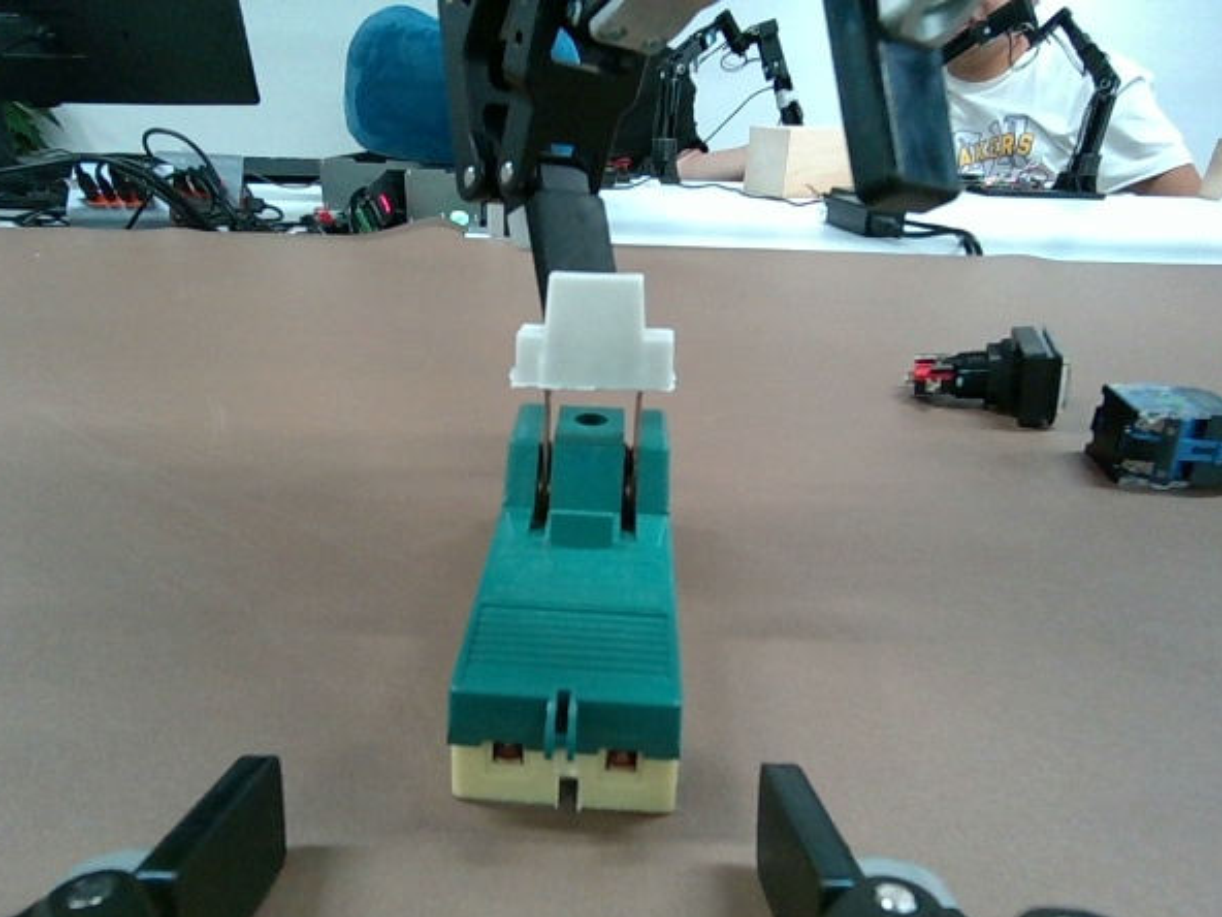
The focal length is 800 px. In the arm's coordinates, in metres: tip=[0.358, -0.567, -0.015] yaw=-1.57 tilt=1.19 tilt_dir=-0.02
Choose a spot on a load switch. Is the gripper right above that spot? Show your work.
Load switch: pixel (570, 620)
Spot straight below the gripper: (523, 807)
Gap right in the picture ≈ 0.008 m
Gap up in the picture ≈ 0.020 m
Picture right, in the arm's axes = (cos(yaw), sin(yaw)) = (cos(-1.57), sin(-1.57)) = (0.001, -1.000)
Picture up, in the arm's axes = (-sin(yaw), cos(yaw)) = (1.000, 0.001)
Move = gap right * picture right + gap up * picture up = 0.008 * (0.001, -1.000) + 0.020 * (1.000, 0.001) = (0.020, -0.008) m
Goal = tip + move = (0.358, -0.567) + (0.020, -0.008) = (0.378, -0.575) m
Length of the move = sqrt(0.020^2 + (-0.008)^2) = 0.022 m
Lined up (within 0.02 m)? 0.022 >= 0.02, so no
